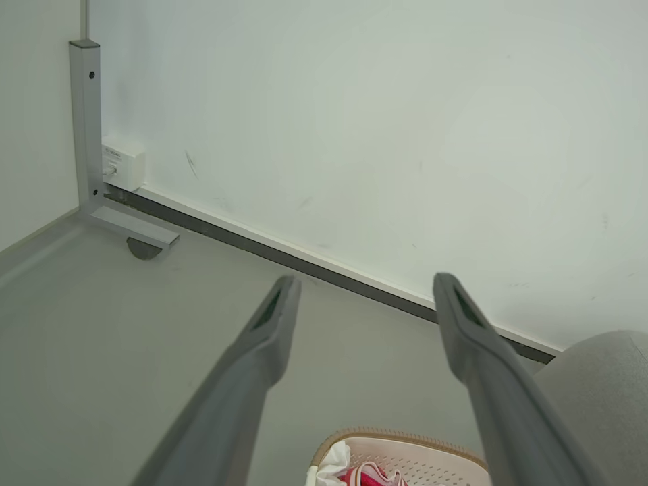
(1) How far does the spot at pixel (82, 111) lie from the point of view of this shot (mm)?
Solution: I'd estimate 586 mm.
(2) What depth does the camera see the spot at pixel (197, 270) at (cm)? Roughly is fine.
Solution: It's about 77 cm away.
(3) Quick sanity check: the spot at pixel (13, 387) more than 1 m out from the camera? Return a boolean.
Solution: false
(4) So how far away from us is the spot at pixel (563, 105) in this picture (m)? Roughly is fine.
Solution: Around 0.57 m.
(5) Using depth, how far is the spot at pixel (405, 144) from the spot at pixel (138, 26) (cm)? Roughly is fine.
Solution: 56 cm or so.
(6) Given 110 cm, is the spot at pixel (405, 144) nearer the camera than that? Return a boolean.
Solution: true
